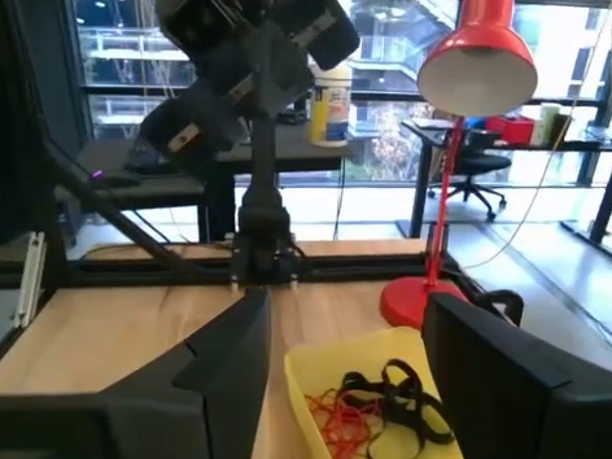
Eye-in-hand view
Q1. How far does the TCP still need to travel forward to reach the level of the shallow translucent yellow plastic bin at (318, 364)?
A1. 33.3 cm

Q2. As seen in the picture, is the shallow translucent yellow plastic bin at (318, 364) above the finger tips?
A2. no

